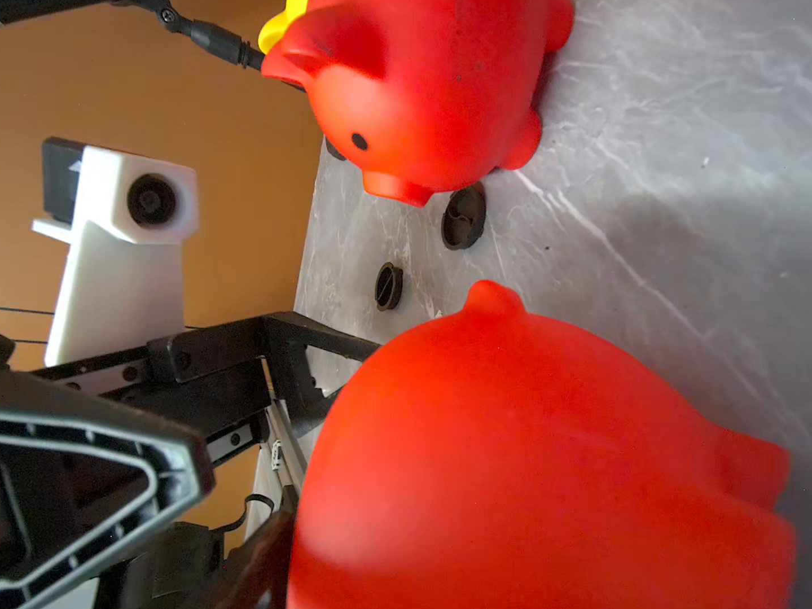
wrist cam up-down from the gripper axis to the red piggy bank located at (416, 63): 0.10 meters up
the red piggy bank located at (416, 63) depth along approach from fingertips: 0.09 meters
